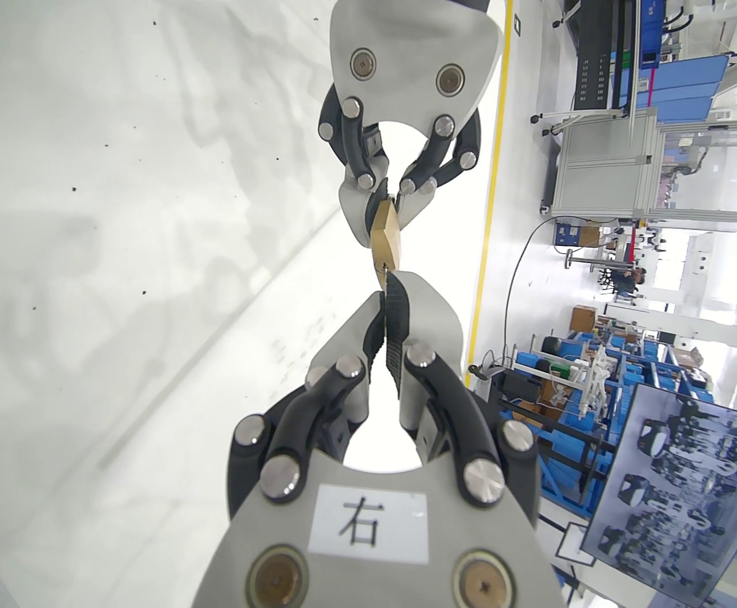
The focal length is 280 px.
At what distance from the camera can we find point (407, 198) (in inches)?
6.38

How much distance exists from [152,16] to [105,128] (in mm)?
80

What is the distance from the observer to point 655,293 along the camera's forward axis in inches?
217.26

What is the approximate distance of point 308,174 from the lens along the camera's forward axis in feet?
0.806

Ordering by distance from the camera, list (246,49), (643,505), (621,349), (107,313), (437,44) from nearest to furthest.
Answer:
(437,44)
(107,313)
(246,49)
(643,505)
(621,349)

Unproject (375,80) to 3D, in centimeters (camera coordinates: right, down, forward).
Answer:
(0.0, -9.4, 12.0)

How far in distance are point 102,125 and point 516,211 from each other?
2.675 metres

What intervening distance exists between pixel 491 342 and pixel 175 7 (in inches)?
106.33

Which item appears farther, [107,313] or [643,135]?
[643,135]

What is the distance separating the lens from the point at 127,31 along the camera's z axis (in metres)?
0.144

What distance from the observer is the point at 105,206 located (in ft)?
0.516

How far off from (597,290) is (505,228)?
5910 millimetres

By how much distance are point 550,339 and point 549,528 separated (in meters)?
2.312

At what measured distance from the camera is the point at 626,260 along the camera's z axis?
428.4 centimetres

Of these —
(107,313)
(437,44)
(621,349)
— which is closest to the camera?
(437,44)

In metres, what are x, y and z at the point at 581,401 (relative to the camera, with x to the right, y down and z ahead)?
(1.934, 1.050, 2.493)

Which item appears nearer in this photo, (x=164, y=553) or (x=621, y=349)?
(x=164, y=553)

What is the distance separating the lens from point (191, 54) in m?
0.171

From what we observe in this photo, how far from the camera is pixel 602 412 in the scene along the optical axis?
9.377 feet

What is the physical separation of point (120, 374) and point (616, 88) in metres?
3.240

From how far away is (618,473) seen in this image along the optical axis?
1733 millimetres

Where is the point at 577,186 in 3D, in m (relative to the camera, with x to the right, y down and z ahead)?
(1.973, -1.009, 2.621)

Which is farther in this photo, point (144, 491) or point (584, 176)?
point (584, 176)
